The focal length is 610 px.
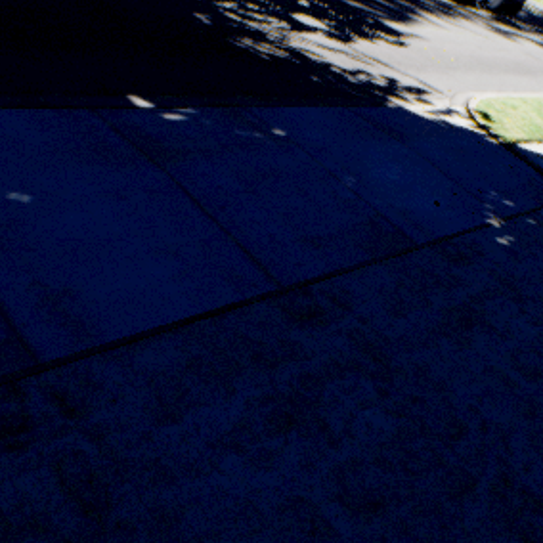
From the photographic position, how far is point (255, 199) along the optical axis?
6.36 m

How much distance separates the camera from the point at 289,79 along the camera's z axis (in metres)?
9.98

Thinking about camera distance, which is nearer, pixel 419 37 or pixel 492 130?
pixel 492 130

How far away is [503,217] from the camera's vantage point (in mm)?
8172

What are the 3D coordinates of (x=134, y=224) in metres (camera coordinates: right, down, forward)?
(-1.14, -0.40, 5.39)

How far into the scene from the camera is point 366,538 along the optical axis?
355cm

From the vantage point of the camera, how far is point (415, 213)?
290 inches

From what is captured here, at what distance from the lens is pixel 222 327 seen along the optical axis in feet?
15.5

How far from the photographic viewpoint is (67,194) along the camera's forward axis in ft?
17.8

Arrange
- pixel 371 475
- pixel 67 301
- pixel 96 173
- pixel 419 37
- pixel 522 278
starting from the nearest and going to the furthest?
1. pixel 371 475
2. pixel 67 301
3. pixel 96 173
4. pixel 522 278
5. pixel 419 37

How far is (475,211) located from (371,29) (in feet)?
29.5

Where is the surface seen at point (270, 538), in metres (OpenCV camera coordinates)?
(0.01, 1.49, 3.40)

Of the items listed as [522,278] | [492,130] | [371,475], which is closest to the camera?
[371,475]

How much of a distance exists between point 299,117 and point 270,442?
5.75 metres

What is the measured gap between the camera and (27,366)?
3925mm

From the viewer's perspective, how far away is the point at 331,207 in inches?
267

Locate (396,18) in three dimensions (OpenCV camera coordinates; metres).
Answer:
(3.72, -7.38, 17.77)

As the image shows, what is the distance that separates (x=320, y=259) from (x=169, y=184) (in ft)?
5.33

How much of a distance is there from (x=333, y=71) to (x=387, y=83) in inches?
47.8

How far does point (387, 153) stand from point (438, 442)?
16.7ft

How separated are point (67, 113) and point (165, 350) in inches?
138

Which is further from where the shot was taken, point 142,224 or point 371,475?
point 142,224

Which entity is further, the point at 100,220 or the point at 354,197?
the point at 354,197
